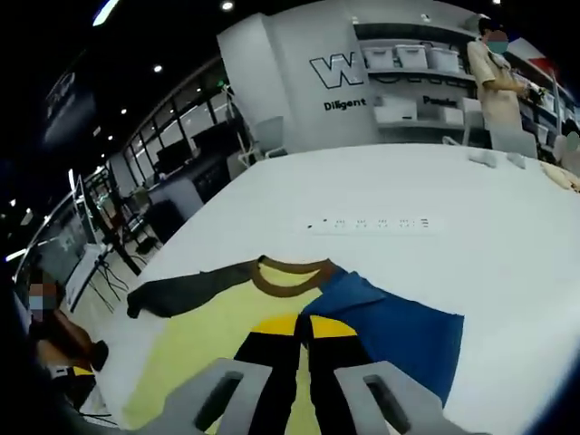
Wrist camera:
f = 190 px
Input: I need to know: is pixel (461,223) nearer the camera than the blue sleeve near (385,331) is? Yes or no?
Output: No
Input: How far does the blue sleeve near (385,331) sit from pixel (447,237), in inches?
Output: 8.2 inches
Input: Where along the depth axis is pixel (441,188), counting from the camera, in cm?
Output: 38.0 centimetres
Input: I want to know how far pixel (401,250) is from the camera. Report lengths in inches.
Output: 10.9 inches
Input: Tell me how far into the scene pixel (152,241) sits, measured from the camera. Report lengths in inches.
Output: 93.1 inches
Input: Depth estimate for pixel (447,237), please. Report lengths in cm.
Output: 26.2 centimetres
